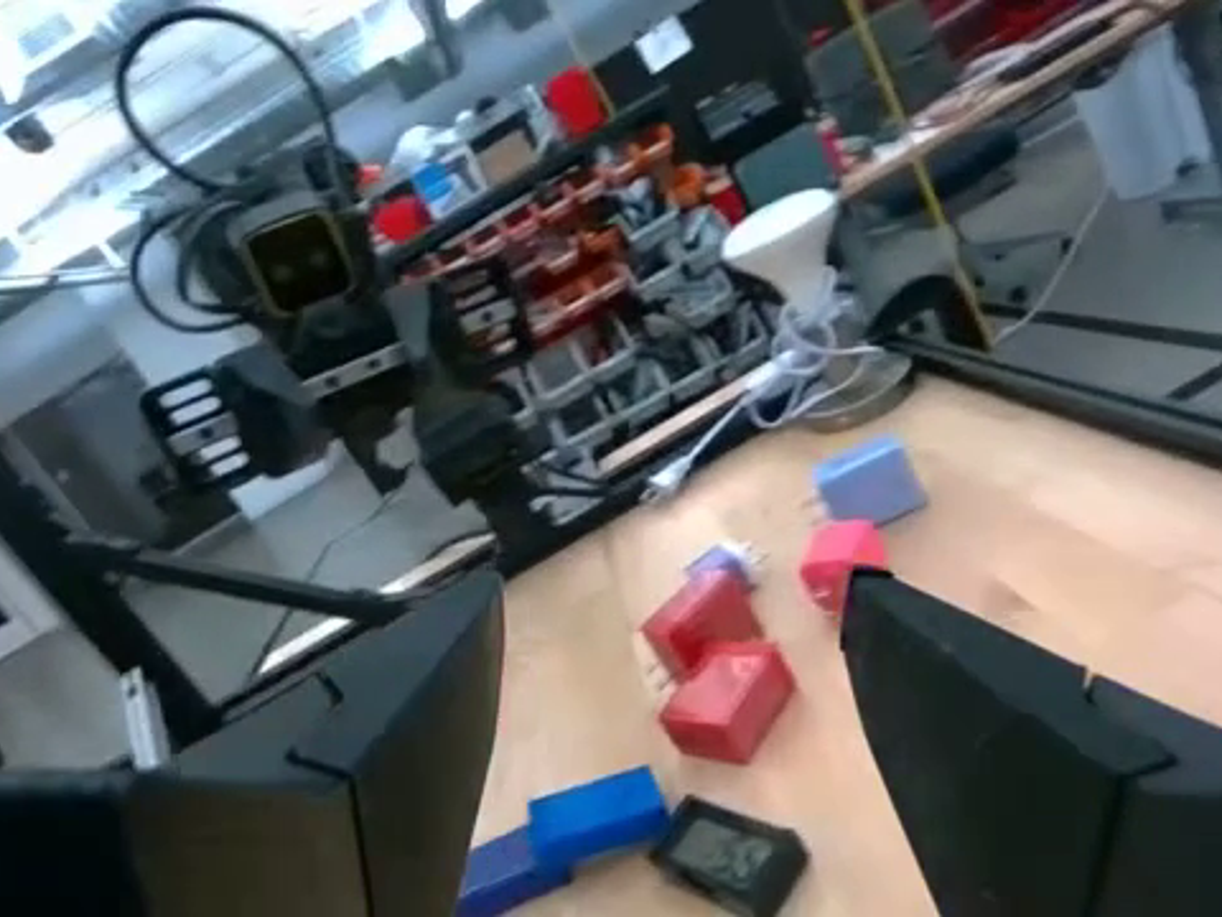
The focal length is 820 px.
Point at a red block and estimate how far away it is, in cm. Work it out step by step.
Location: (721, 711)
Opposite edges: (692, 755), (767, 642)
Size in the image = √((767 − 692)² + (755 − 642)²) = 136 px
True size ≈ 6.6 cm
Depth = focal length × true size ÷ size in the image = 820 × 6.6 ÷ 136 = 39.8 cm
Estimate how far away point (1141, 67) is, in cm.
293.7
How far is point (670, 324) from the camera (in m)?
2.41
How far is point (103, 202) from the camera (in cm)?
460.7
